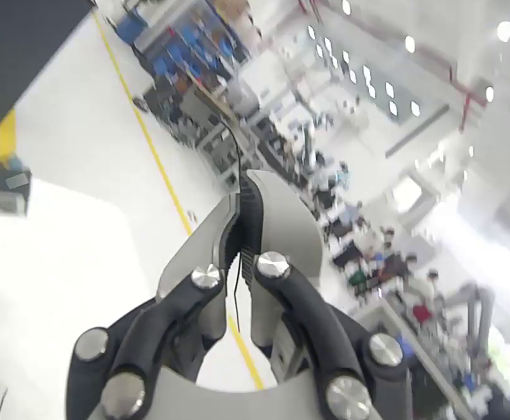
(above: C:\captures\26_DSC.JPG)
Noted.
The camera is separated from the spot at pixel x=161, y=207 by 2.74 meters.
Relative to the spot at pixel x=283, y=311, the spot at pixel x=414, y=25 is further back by 4.75 meters.
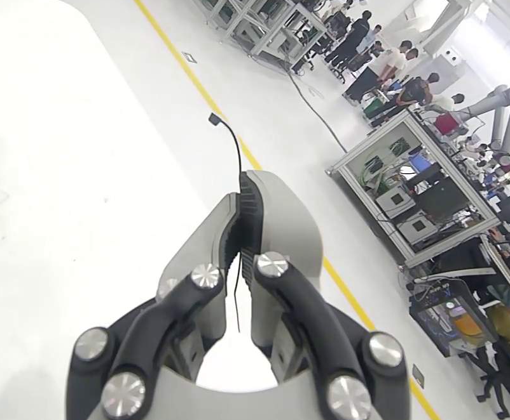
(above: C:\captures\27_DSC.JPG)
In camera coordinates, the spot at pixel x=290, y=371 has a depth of 0.08 meters.
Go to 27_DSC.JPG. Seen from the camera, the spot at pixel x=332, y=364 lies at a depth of 0.07 meters.
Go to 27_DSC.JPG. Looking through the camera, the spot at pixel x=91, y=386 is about 0.06 meters away.
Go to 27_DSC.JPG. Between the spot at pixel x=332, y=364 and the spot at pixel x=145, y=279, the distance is 0.37 meters.
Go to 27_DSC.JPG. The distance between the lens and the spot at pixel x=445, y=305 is 2.56 meters.
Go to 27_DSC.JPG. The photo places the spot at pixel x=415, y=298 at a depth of 2.78 meters.
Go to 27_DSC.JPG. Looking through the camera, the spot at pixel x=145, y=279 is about 0.39 meters away.
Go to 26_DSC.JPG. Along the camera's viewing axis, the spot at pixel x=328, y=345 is 0.07 meters out.
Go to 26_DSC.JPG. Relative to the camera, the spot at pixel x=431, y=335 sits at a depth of 3.46 meters.
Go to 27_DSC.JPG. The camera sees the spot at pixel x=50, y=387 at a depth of 0.26 meters.
